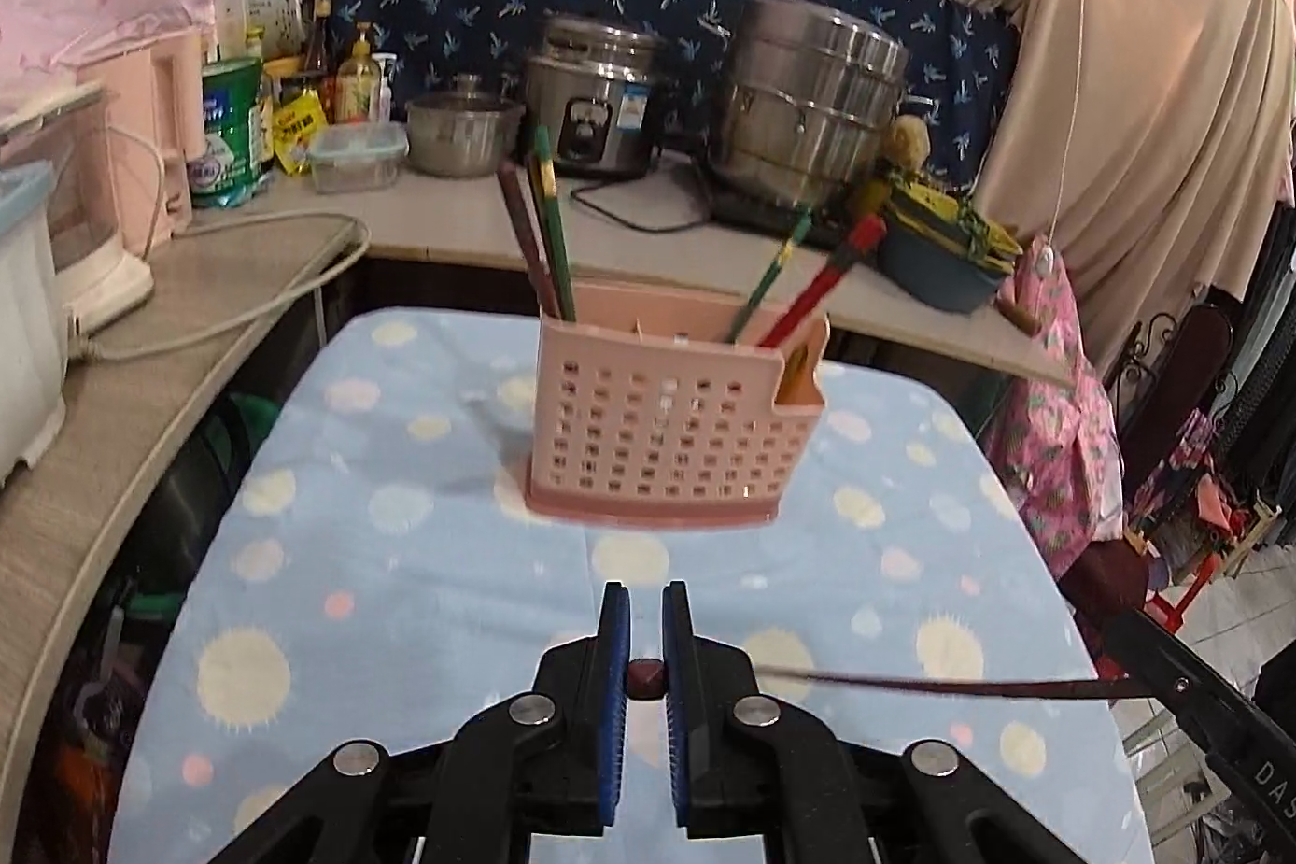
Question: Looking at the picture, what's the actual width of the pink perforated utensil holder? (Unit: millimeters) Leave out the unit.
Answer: 177

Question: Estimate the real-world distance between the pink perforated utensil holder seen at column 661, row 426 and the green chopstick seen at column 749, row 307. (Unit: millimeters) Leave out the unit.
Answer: 96

